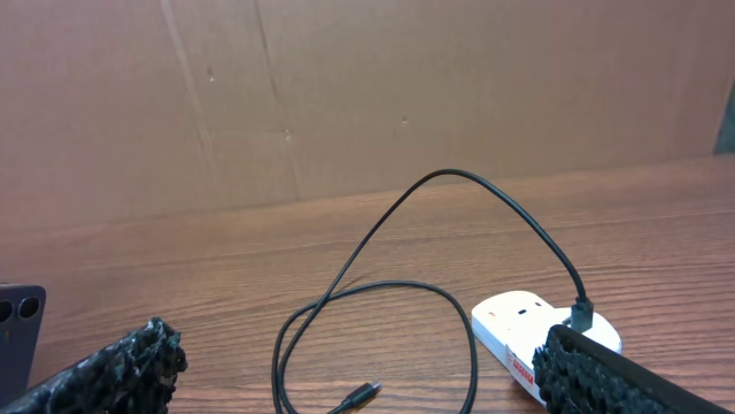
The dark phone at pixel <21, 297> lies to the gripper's left.
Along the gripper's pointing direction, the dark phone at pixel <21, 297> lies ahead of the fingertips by 0.110 meters.
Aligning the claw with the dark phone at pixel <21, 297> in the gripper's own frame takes 0.211 meters to the left and 0.074 meters down.
